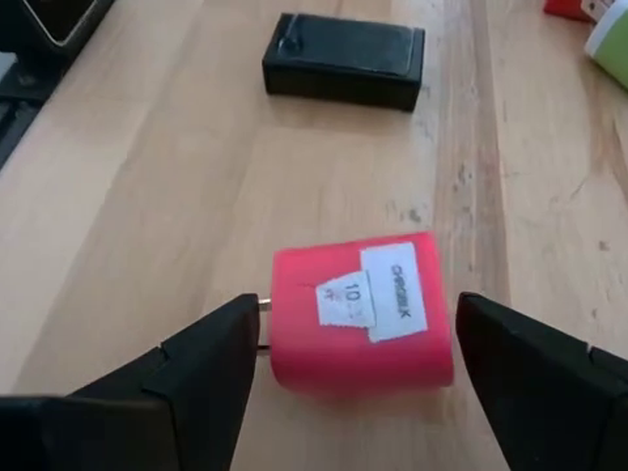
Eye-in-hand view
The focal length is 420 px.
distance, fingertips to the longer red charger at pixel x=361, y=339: 0.7 inches.
